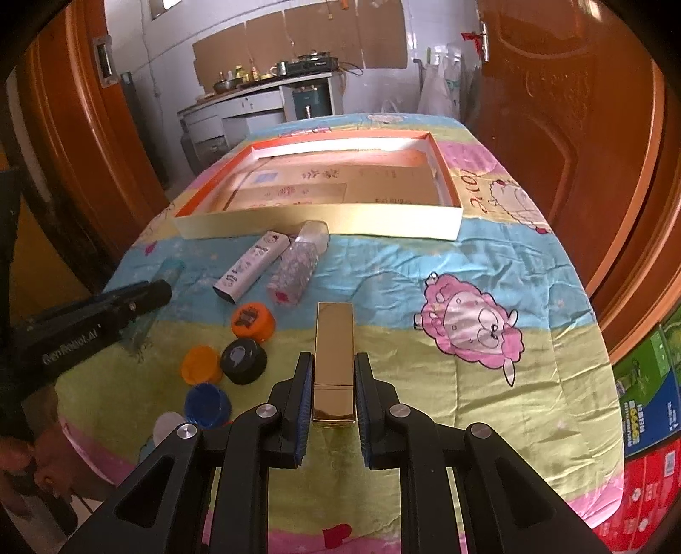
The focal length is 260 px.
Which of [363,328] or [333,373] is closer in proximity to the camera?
[333,373]

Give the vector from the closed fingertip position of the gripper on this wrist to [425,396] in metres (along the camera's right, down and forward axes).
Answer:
(0.049, 0.022, 0.005)

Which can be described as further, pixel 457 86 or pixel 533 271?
pixel 457 86

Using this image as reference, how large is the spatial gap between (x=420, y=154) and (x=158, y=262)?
1.238 feet

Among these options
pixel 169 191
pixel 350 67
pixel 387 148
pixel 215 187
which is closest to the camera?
pixel 215 187

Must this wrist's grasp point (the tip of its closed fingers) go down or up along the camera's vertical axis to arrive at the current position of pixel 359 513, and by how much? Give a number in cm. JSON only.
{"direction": "down", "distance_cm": 7.5}

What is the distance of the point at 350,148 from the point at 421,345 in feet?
1.11

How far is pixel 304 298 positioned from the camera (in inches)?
7.59

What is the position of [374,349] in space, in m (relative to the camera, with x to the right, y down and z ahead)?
(0.023, 0.035, 0.157)

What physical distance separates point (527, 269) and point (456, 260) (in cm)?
6.9

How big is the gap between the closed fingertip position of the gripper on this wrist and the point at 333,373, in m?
0.02

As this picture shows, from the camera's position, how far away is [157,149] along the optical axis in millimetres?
2003

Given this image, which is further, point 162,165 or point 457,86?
point 162,165

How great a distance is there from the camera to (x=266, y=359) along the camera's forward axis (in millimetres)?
161

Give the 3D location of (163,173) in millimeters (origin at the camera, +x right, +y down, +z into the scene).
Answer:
(-1870, -1284, 2185)

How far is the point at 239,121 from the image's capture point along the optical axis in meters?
1.65

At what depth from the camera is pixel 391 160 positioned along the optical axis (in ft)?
1.07

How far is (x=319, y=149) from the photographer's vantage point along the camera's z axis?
38.1 centimetres

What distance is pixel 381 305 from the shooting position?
17.8cm

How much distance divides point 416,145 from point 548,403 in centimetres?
37.3

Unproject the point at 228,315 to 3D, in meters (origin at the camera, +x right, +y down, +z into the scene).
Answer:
(-0.084, 0.019, 0.193)

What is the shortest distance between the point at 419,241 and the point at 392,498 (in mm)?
190

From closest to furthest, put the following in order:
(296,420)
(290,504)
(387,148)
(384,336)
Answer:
(296,420) → (290,504) → (384,336) → (387,148)

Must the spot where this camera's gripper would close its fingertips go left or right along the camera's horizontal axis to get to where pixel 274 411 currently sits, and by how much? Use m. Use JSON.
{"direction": "left", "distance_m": 0.020}

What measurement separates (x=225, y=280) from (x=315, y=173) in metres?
0.19

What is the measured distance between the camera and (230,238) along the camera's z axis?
0.845ft

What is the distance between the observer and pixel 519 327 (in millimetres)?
152
